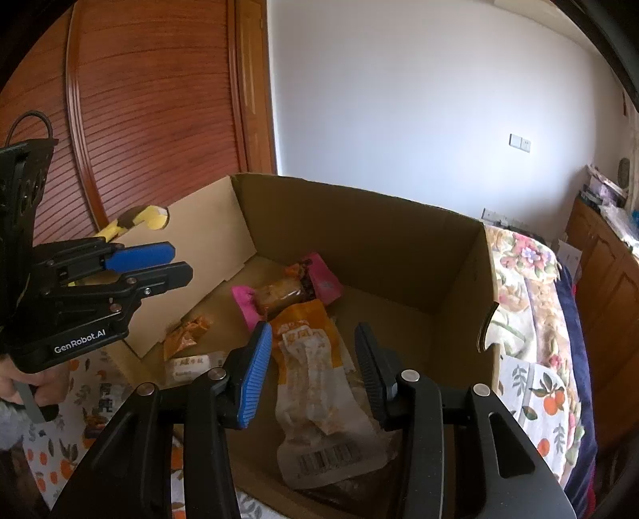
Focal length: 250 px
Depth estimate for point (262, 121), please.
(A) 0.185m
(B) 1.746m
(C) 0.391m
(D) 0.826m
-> B
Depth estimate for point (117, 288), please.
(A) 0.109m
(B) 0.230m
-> A
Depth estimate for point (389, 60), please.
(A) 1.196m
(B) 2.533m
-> A
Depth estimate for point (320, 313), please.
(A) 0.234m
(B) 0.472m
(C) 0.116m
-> A
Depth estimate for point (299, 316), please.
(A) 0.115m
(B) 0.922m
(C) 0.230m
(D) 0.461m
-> C
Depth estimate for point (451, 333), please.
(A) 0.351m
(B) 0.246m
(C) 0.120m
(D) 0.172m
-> D
